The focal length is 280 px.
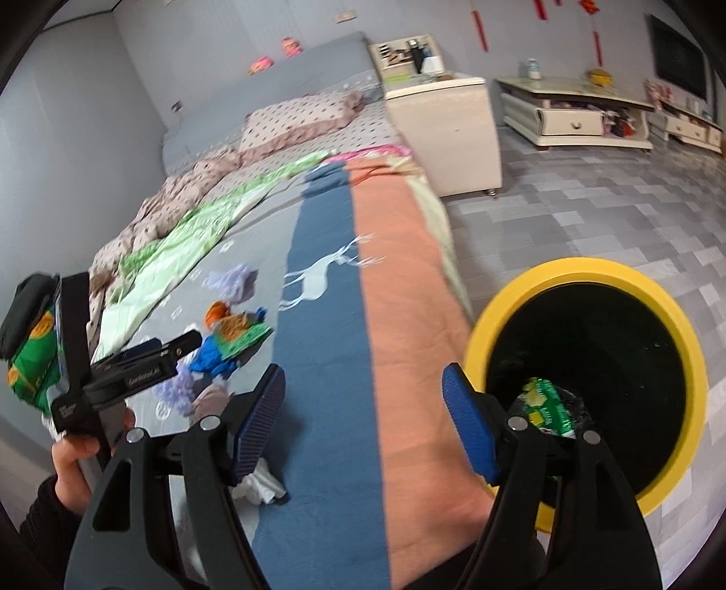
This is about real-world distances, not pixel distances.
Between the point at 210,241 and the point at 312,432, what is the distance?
0.654 m

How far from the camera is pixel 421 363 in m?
0.266

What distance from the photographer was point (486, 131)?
39.49 inches

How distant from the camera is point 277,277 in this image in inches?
17.99

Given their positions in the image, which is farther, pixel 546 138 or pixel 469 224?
pixel 546 138

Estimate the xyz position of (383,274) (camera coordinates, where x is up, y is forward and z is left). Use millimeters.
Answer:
(25, 361, -25)

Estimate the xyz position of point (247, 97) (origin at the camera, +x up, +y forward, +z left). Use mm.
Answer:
(1506, 1605, 892)

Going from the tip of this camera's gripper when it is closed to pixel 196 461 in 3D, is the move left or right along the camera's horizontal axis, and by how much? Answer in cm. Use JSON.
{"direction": "left", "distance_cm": 4.6}

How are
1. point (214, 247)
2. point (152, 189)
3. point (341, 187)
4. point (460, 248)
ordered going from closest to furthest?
point (341, 187) → point (214, 247) → point (460, 248) → point (152, 189)

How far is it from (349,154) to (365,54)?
1.320 m

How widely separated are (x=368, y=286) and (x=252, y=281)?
0.818ft

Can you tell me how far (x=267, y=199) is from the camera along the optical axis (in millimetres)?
762

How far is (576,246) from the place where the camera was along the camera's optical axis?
88.2 cm

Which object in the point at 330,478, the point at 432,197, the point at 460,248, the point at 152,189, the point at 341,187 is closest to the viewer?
the point at 330,478

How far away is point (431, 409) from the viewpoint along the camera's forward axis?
0.232 meters

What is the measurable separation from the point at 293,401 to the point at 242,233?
0.527 metres

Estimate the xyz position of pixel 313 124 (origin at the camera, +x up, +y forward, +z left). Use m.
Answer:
(0.961, 1.346, 0.288)

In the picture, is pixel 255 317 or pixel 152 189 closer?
pixel 255 317

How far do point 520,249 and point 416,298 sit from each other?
88.0cm

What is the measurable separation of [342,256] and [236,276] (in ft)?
0.652

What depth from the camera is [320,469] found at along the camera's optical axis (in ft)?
0.704

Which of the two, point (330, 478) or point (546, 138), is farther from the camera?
point (546, 138)

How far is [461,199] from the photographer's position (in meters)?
1.307

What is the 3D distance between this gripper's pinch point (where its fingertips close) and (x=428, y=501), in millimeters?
145

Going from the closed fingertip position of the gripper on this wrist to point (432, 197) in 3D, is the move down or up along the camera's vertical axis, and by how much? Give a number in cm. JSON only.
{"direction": "up", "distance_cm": 21.3}

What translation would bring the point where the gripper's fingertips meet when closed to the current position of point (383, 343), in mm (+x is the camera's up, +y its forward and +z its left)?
(-16, 163, -19)

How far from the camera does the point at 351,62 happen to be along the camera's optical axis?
1421 millimetres
